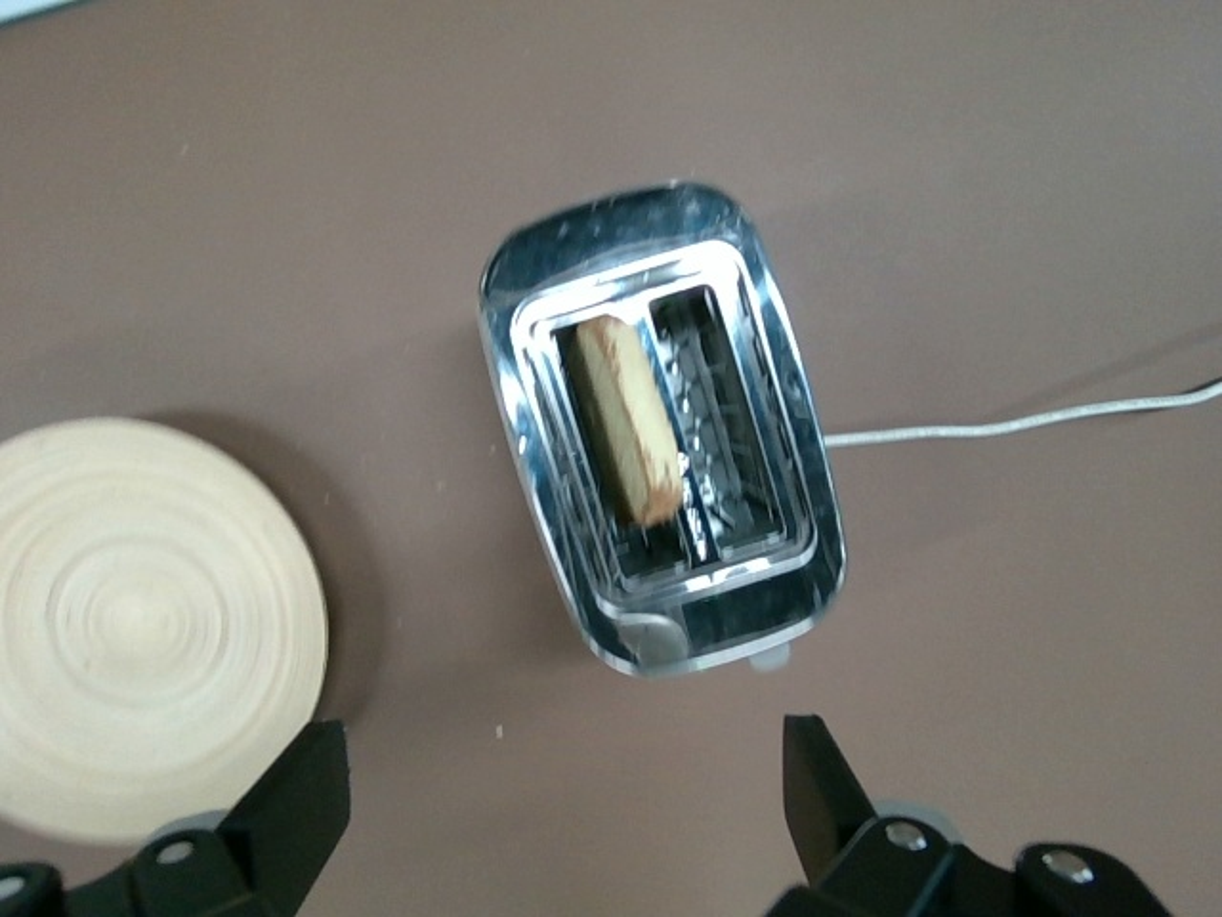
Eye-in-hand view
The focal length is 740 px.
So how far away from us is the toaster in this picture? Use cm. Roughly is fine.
about 39 cm
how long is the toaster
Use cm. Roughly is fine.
about 25 cm
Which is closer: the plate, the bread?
the bread
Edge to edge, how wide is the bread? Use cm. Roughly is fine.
about 3 cm
